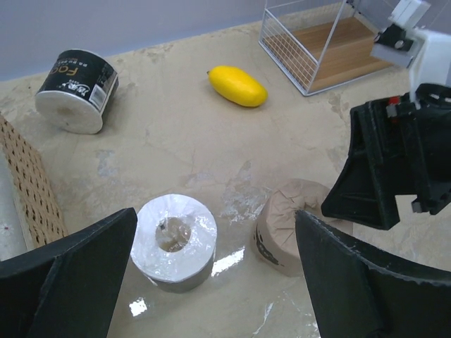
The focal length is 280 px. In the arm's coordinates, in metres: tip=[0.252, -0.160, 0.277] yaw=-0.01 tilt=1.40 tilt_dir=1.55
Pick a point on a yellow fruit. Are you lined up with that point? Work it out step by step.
Yellow fruit: pixel (237, 86)
Where the gripper would land if lowered straight down: (210, 291)
Offset right in the picture ≈ 0.039 m
Offset up in the picture ≈ 0.344 m
Picture right, in the arm's axes = (cos(yaw), sin(yaw)) = (cos(-0.01), sin(-0.01)) = (1.000, -0.010)
Picture up, in the arm's axes = (-sin(yaw), cos(yaw)) = (0.010, 1.000)
Move = offset right × picture right + offset up × picture up = 0.039 × (1.000, -0.010) + 0.344 × (0.010, 1.000) = (0.042, 0.344) m
Target = tip + move = (0.252, -0.160) + (0.042, 0.344) = (0.294, 0.184) m
Distance to move = √(0.042² + 0.344²) = 0.347 m
Lined up (within 0.02 m)? 0.347 ≥ 0.02, so no
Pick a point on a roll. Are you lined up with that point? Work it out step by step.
Roll: pixel (72, 98)
Where the gripper would land if lowered straight down: (210, 291)
Offset right in the picture ≈ -0.214 m
Offset up in the picture ≈ 0.252 m
Picture right, in the arm's axes = (cos(yaw), sin(yaw)) = (cos(-0.01), sin(-0.01)) = (1.000, -0.010)
Picture up, in the arm's axes = (-sin(yaw), cos(yaw)) = (0.010, 1.000)
Move = offset right × picture right + offset up × picture up = -0.214 × (1.000, -0.010) + 0.252 × (0.010, 1.000) = (-0.211, 0.254) m
Target = tip + move = (0.252, -0.160) + (-0.211, 0.254) = (0.041, 0.094) m
Distance to move = √((-0.211)² + 0.254²) = 0.330 m
Lined up (within 0.02 m)? 0.330 ≥ 0.02, so no
